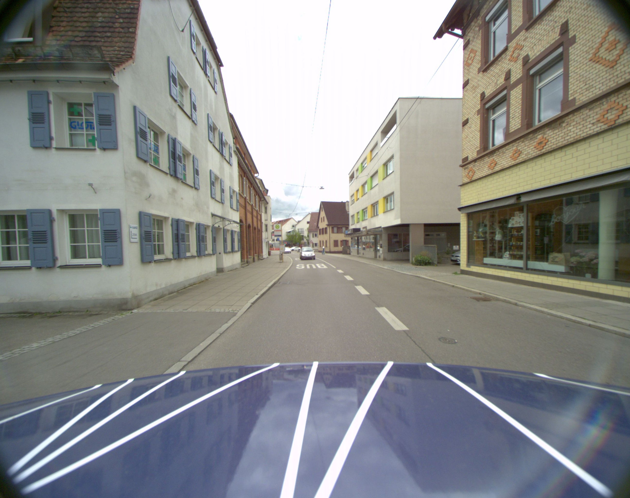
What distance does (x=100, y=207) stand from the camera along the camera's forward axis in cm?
514

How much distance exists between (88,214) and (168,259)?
7.46ft

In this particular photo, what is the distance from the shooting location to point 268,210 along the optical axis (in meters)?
34.2

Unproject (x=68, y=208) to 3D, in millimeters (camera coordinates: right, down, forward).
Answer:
(-5703, -1001, 5099)

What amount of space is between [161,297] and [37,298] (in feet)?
7.83

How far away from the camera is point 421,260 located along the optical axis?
50.7ft

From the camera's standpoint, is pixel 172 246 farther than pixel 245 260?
No

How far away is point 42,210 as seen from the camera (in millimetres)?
5065

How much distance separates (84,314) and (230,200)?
9.28 metres

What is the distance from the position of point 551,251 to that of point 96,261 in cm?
1581

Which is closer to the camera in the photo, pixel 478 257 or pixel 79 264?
pixel 79 264

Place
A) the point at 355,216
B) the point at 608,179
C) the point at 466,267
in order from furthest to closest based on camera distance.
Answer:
the point at 355,216, the point at 466,267, the point at 608,179

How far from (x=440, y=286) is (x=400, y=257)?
1281cm

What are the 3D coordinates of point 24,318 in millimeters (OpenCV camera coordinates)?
(-6736, 1551, 5108)

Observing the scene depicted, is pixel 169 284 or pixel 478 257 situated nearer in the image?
pixel 169 284

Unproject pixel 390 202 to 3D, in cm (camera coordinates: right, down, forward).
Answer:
(646, -431, 1934)

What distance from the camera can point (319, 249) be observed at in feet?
190

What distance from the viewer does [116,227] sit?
518 centimetres

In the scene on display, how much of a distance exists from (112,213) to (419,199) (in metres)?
17.3

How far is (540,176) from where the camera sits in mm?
6537

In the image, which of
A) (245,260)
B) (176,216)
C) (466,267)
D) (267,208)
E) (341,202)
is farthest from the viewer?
(341,202)

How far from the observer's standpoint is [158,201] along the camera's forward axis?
21.6ft

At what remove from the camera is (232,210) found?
544 inches
